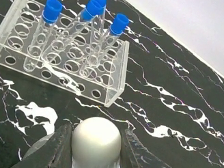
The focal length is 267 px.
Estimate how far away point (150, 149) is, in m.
0.292
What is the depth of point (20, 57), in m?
0.255
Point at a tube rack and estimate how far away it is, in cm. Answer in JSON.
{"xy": [61, 52], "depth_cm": 27.2}
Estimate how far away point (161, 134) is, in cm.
30.9
